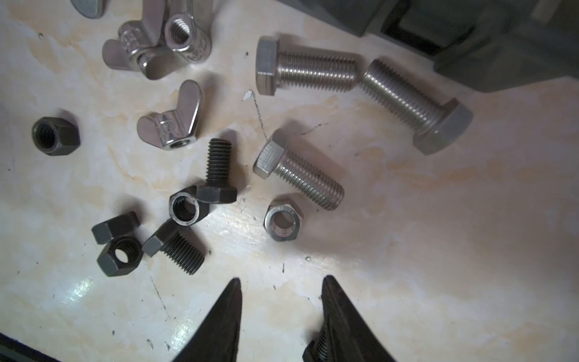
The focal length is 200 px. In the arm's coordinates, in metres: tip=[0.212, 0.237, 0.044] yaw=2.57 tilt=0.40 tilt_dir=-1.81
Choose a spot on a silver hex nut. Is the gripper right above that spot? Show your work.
Silver hex nut: at (282, 224)
Spot straight below the gripper: (292, 255)
Error right in the picture: about -0.007 m
Error up in the picture: about 0.020 m
Picture right, in the arm's axes = (cos(yaw), sin(yaw)) = (cos(2.57), sin(2.57)) = (-0.841, 0.541)
Picture up, in the arm's axes = (-sin(yaw), cos(yaw)) = (-0.541, -0.841)
Move = error right * picture right + error up * picture up = -0.007 * (-0.841, 0.541) + 0.020 * (-0.541, -0.841) = (-0.005, -0.021) m
Target = tip + move = (0.212, 0.237) + (-0.005, -0.021) = (0.207, 0.216) m
Distance to move = sqrt((-0.005)^2 + (-0.021)^2) = 0.022 m
Lined up (within 0.02 m)? 0.022 >= 0.02, so no
